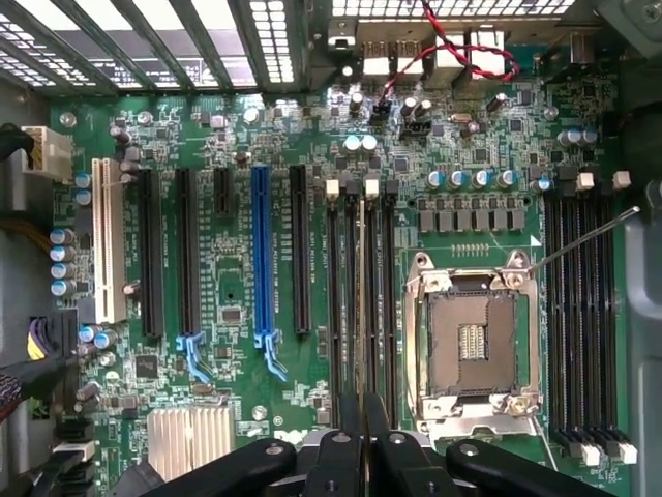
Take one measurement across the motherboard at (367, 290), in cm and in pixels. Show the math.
Physical span ~ 32.0 cm
Edges: (58, 299), (623, 283)
Span in pixels = sqrt((623 - 58)**2 + (299 - 283)**2) = 565 px
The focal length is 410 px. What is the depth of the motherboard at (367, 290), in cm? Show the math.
Distance = focal length * physical span / span in pixels = 410 * 32.0 / 565 = 23.2 cm
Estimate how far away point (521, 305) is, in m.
0.23
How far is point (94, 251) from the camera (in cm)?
22.4
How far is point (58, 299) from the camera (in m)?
0.22
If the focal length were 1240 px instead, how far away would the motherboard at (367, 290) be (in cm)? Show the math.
Distance = focal length * physical span / span in pixels = 1240 * 32.0 / 565 = 70.2 cm
